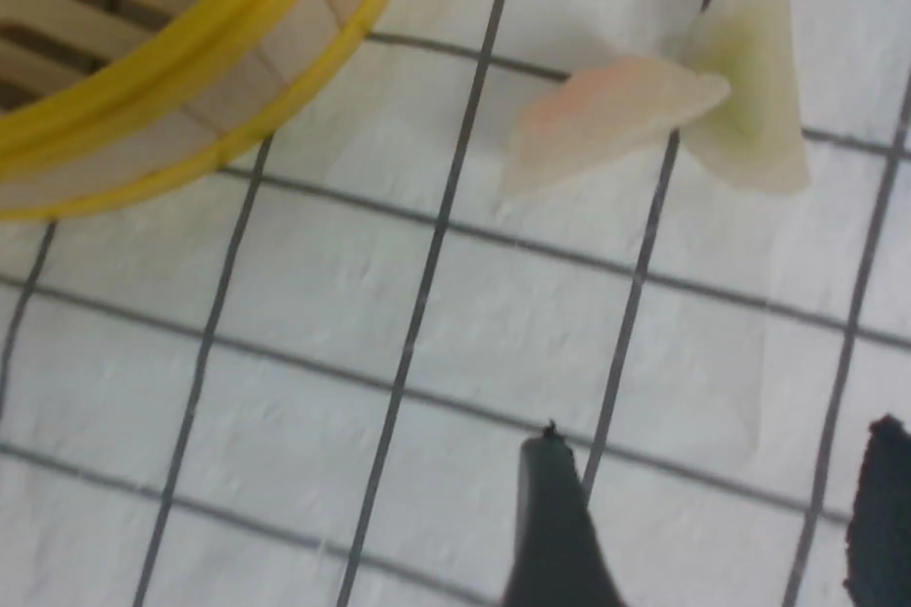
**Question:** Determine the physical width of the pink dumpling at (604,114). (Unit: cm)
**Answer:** Close to 2.2 cm.

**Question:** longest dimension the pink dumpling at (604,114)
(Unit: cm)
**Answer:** That's around 4.6 cm.

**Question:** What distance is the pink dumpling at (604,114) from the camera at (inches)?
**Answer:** 7.8 in or so.

